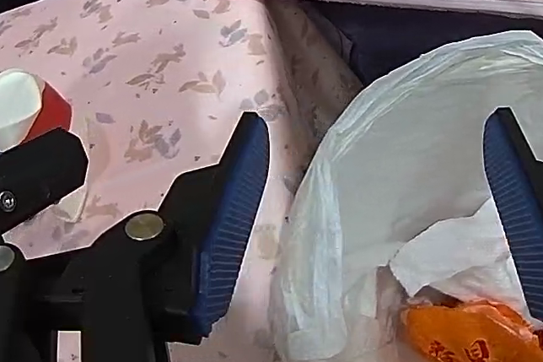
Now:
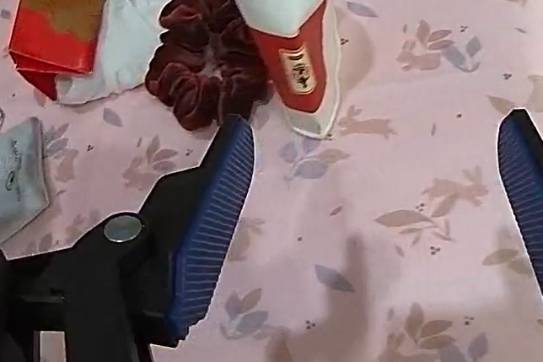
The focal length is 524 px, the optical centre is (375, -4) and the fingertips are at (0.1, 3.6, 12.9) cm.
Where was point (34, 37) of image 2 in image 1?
out of view
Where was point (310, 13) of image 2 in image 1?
[22, 137]
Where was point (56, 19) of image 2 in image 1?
out of view
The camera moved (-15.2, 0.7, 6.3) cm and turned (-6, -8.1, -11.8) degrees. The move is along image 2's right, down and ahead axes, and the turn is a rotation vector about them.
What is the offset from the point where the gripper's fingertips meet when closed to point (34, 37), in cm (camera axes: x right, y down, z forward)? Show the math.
Same point in image 1: out of view, so can't triangulate
Estimated depth ≈ 25.1 cm
Right of the camera ≈ -19.4 cm
Down from the camera ≈ 2.4 cm
From the fingertips = (right, down, depth) - fingertips = (-19.4, 2.4, 25.1) - (0.1, 3.6, 12.9) = (-19.5, -1.2, 12.2) cm
Between the fingers? no
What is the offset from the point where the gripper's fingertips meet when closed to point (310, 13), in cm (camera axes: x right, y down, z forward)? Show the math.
Same point in image 1: (22, 137)
Lens distortion: too large to triangulate
Estimated depth ≈ 21.5 cm
Right of the camera = (x - centre x) × depth / focal length = (310 - 375) × 21.5 / 524 = -2.7 cm
Down from the camera = (y - centre y) × depth / focal length = (13 - (-4)) × 21.5 / 524 = 0.7 cm
From the fingertips = (right, down, depth) - fingertips = (-2.7, 0.7, 21.5) - (0.1, 3.6, 12.9) = (-2.8, -2.9, 8.6) cm
Between the fingers? no
